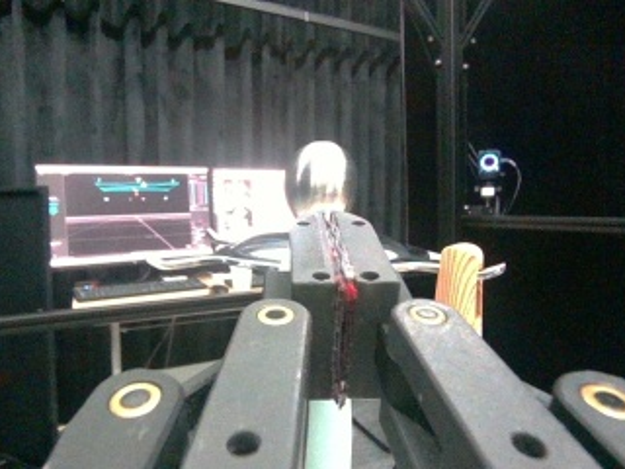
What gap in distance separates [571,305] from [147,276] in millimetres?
1430

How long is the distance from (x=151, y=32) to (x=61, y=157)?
704mm

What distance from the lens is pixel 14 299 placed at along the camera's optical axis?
56.90 inches

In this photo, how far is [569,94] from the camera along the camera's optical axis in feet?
4.096

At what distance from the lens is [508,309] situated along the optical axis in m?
1.462

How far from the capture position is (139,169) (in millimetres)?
1535

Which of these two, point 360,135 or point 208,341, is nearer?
point 208,341

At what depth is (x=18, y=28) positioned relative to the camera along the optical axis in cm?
164.9

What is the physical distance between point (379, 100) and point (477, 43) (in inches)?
43.67

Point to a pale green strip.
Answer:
(327, 434)

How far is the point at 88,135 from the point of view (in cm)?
180.8

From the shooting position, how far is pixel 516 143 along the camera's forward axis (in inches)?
55.24

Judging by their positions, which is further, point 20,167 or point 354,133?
point 354,133

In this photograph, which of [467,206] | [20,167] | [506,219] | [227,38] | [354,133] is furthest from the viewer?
[354,133]

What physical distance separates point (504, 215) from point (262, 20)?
156.8 cm

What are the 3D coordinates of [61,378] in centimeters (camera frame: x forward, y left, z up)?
(176.0, 108.5, -62.1)

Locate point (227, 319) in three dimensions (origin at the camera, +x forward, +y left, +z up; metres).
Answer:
(1.895, 0.385, -0.383)

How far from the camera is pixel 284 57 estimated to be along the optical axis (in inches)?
88.37
